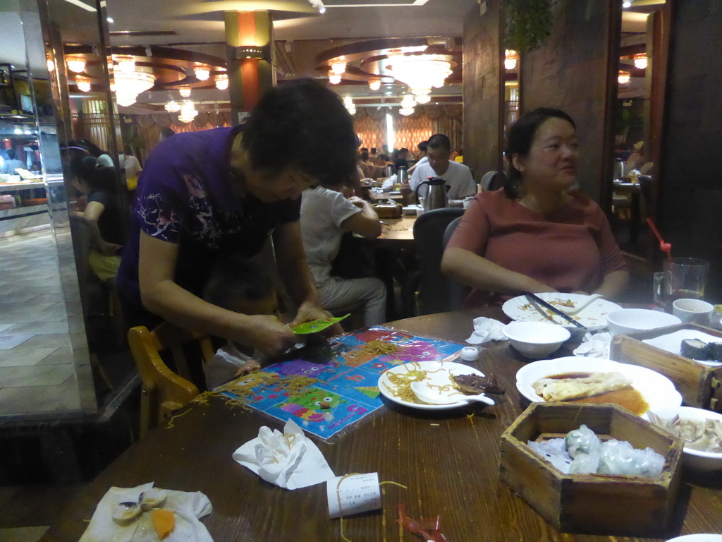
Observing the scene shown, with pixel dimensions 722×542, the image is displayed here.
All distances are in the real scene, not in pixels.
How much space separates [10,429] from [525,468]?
2.45 meters

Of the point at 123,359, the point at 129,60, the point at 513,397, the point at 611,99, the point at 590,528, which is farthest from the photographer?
the point at 129,60

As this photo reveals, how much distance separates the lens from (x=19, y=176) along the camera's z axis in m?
2.75

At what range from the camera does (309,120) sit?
4.33ft

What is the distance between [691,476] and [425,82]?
7118 millimetres

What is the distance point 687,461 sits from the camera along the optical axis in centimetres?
78

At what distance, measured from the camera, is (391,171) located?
38.0ft

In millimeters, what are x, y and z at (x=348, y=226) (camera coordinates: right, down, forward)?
(-72, -262, 2955)

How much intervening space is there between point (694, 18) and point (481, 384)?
2.23 metres

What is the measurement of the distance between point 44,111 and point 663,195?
2.91 meters

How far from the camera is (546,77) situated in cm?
412

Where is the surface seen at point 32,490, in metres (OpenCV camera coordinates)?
(-1.51, 1.01, 2.32)

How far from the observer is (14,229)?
887 cm

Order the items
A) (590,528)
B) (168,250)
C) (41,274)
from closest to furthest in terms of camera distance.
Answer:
1. (590,528)
2. (168,250)
3. (41,274)

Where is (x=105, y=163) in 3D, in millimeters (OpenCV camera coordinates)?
(-1205, -507, 2377)

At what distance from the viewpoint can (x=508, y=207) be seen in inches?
81.6

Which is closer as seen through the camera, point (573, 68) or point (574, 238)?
point (574, 238)

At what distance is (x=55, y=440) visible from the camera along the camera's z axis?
90.3 inches

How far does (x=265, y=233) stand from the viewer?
5.78 feet

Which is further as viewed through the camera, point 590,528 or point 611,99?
point 611,99

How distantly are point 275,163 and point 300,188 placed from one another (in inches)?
4.3

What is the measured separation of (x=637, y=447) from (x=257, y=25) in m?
7.09
